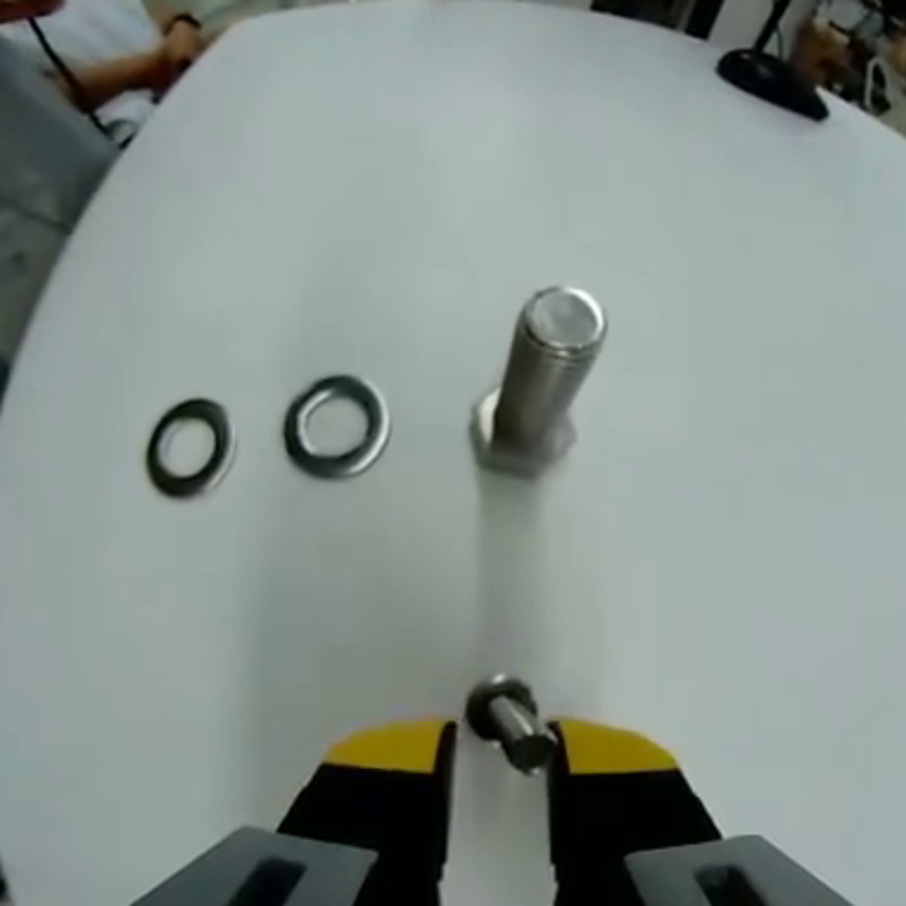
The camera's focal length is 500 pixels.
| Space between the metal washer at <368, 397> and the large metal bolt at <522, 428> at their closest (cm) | 2.6 |
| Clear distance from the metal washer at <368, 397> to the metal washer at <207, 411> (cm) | 1.7 |
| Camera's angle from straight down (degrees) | 20 |
